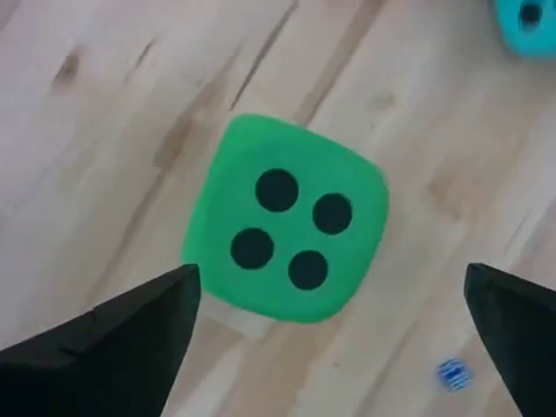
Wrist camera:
[request] Which is farther from the spot the photo was taken from, the spot at pixel x=161, y=19 or the spot at pixel x=343, y=176?
[reply] the spot at pixel x=161, y=19
[request] Depth comparison between the spot at pixel x=510, y=222 and the spot at pixel x=65, y=257: which is farther?
[reply] the spot at pixel x=510, y=222
[request] What is the distance between the camera and the spot at pixel x=224, y=280, in inches?
[reply] about 5.9 inches
[request] need distance the spot at pixel x=351, y=166 to the spot at pixel x=65, y=257
Give it in inches.
[reply] about 6.6 inches
[request] Estimate how far the spot at pixel x=161, y=19 lies from the spot at pixel x=224, y=280 in the physical scene. Give it in inches.
[reply] about 6.0 inches
[request] between the spot at pixel x=342, y=330 and the spot at pixel x=351, y=166 which is further from camera
[reply] the spot at pixel x=342, y=330
